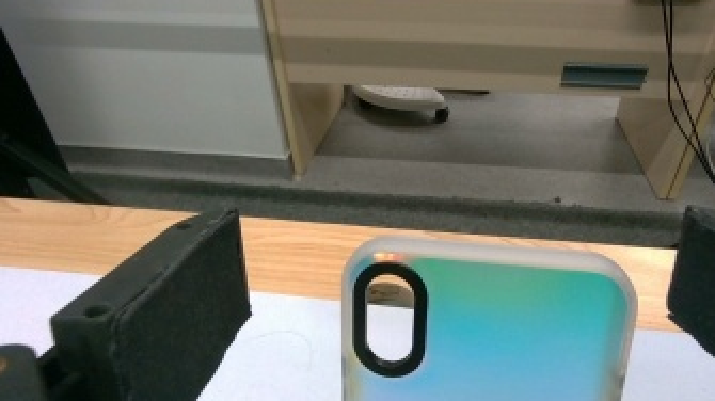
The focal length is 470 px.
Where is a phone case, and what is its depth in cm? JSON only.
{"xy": [487, 357], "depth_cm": 12.2}
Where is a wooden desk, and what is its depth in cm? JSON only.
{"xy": [479, 37], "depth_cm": 121.8}
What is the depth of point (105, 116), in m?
1.477
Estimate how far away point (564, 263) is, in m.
0.113
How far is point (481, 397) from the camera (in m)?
0.127
